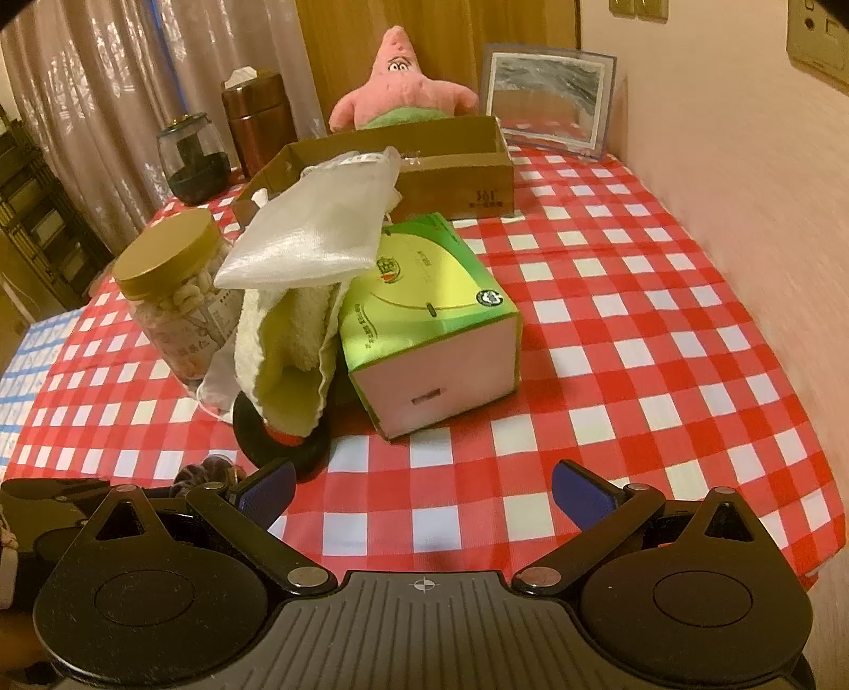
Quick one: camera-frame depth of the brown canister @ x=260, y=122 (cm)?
51.1
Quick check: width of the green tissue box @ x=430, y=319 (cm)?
9.3
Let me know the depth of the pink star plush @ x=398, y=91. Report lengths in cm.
48.8
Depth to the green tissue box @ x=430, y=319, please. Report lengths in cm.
20.5
